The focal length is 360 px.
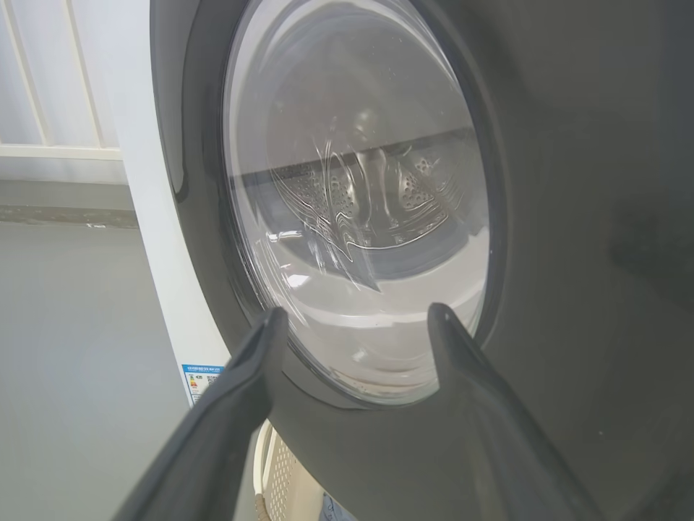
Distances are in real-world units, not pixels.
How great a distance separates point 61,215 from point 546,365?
1.512 meters

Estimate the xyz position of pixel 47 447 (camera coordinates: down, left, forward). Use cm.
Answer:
(29.2, 46.7, 56.7)

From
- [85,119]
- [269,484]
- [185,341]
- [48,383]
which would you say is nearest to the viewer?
[269,484]

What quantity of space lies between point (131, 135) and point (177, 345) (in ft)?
0.990

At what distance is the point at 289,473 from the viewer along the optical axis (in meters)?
0.528

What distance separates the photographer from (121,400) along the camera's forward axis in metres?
0.651

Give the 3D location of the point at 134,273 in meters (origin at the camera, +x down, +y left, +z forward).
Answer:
(0.035, 0.586, 1.014)

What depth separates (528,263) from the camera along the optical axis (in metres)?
0.120

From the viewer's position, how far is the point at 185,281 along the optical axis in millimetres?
481

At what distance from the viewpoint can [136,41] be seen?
339 mm

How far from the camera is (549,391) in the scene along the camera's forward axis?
12.5cm

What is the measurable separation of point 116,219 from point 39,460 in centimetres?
90.2

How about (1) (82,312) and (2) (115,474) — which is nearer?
(2) (115,474)

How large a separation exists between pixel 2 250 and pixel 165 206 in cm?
103.8

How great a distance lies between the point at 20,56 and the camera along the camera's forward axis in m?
1.048

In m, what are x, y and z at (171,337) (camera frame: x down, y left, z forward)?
(0.112, 0.253, 0.532)

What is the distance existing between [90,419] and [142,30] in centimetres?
60.8

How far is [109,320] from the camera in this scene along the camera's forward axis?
83.8 cm

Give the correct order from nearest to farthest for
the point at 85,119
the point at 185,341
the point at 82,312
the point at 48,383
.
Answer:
the point at 185,341 < the point at 48,383 < the point at 82,312 < the point at 85,119

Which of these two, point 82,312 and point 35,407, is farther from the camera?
point 82,312

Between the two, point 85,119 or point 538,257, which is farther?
point 85,119

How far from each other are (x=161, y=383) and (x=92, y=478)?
18.1 centimetres

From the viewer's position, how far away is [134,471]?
1.789 feet
